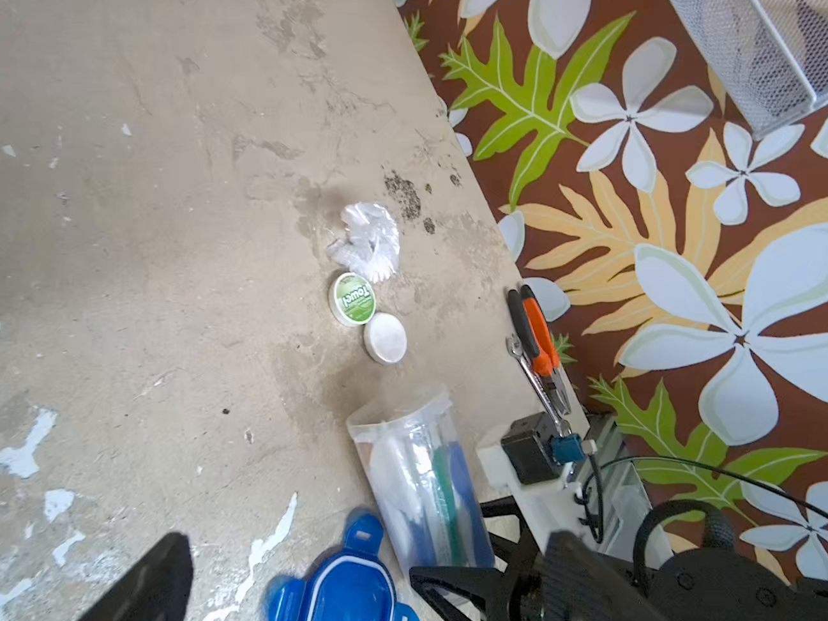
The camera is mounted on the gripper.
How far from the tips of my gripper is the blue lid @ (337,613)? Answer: roughly 265 mm
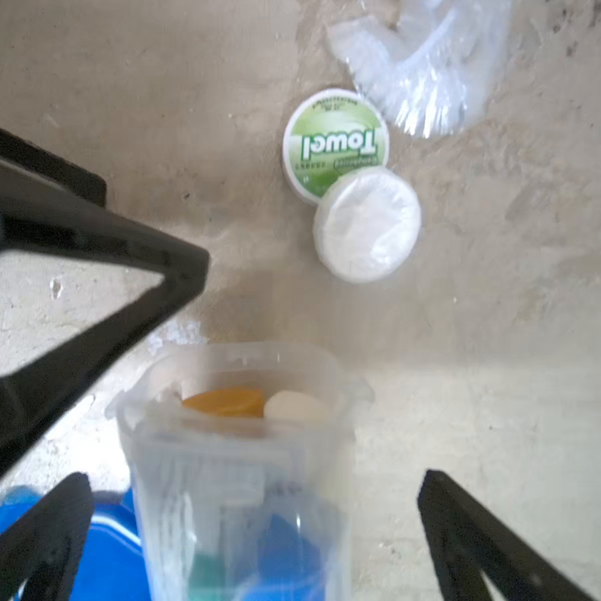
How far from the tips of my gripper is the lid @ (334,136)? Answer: roughly 133 mm
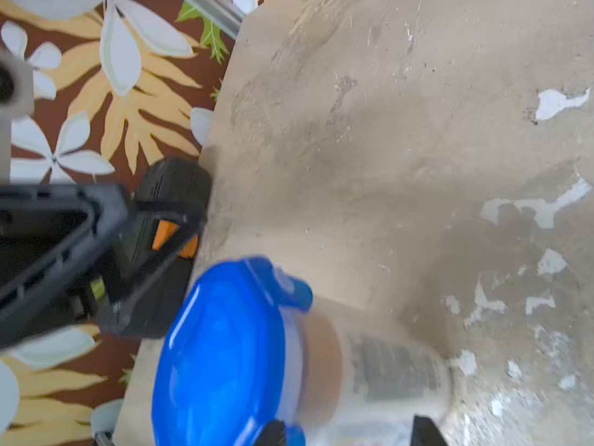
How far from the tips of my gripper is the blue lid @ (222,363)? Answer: roughly 67 mm
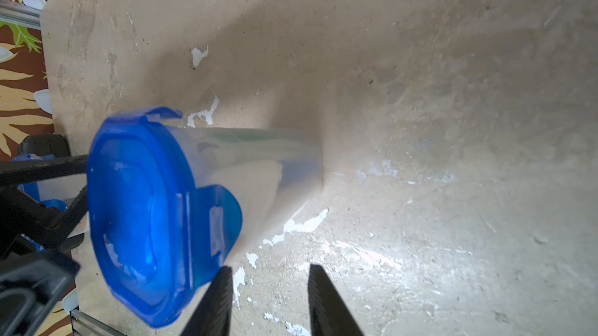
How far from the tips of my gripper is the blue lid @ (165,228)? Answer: roughly 44 mm
